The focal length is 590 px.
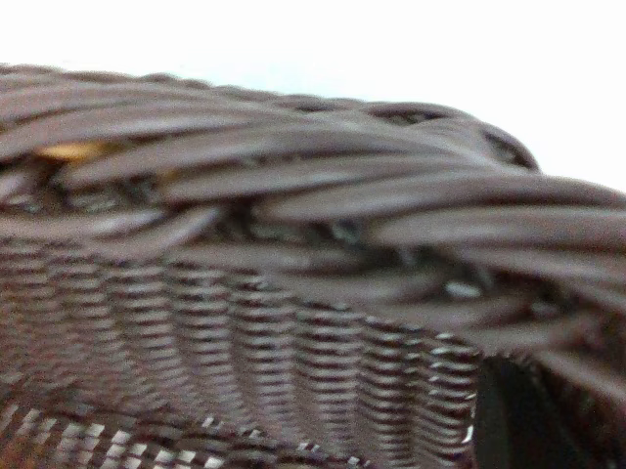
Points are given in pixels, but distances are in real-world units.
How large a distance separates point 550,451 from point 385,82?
0.118 metres

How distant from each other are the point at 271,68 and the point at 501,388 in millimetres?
120

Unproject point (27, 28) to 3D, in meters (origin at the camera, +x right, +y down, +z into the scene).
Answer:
(-0.096, -0.073, 0.206)

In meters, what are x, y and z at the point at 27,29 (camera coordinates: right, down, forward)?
(-0.096, -0.072, 0.206)

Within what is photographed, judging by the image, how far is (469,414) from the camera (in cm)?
15.6

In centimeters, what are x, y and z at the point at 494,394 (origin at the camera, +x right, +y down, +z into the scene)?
(3.4, 2.8, 11.0)

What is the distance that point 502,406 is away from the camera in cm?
10.4

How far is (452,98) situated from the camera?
0.173 m

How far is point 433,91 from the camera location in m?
0.174

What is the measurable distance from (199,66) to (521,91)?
0.099 metres

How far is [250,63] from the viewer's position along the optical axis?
0.187 meters

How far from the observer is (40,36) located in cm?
20.6

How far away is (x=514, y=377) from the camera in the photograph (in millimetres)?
113

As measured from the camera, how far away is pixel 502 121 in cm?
17.2

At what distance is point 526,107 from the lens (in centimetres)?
16.9
